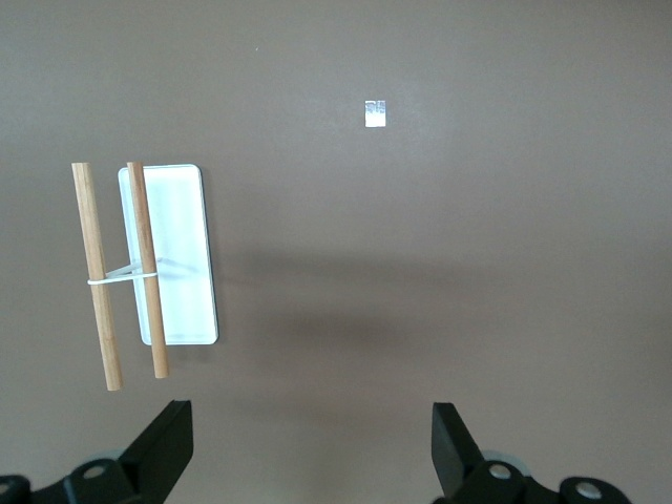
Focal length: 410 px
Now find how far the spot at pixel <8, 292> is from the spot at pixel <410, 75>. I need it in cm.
61.2 centimeters
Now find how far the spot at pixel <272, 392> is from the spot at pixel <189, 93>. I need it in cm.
40.7 centimeters
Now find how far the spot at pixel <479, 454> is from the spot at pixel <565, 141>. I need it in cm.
47.6 centimeters
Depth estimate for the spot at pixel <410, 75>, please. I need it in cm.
48.0 centimeters
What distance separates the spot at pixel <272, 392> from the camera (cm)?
56.8 centimeters
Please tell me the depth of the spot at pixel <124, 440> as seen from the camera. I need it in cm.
59.8 centimeters
